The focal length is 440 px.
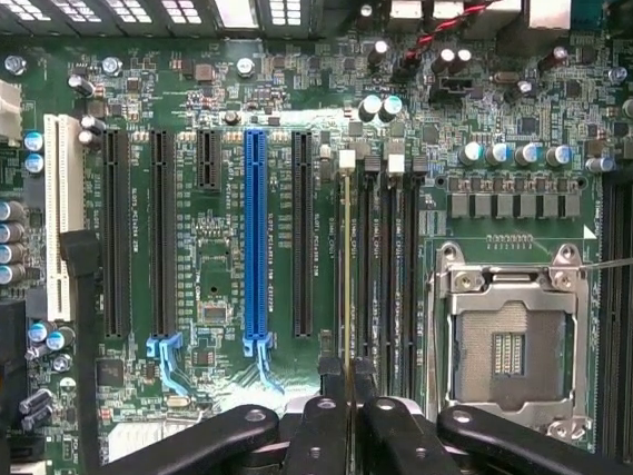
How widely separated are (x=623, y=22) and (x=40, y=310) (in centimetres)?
28.9

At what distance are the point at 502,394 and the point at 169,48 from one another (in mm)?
217

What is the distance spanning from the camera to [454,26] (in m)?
0.190

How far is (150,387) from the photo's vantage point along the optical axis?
19.8 centimetres

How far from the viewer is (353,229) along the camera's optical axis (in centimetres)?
19.7

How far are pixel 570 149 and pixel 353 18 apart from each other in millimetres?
113

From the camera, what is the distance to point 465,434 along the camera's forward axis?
0.094 meters

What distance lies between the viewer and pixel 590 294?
20.3cm

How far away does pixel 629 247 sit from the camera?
201mm

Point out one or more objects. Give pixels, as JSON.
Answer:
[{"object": "ram", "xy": [348, 277]}]

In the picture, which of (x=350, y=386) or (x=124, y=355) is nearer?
(x=350, y=386)

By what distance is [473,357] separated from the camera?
200 mm

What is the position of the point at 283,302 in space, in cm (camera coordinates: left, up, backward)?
(1.5, -2.9, -19.9)

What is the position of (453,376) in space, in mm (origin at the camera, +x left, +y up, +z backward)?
(-63, -64, -199)

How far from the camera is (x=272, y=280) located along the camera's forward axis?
0.650 feet

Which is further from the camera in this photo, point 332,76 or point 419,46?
point 332,76

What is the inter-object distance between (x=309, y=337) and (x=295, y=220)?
53 millimetres
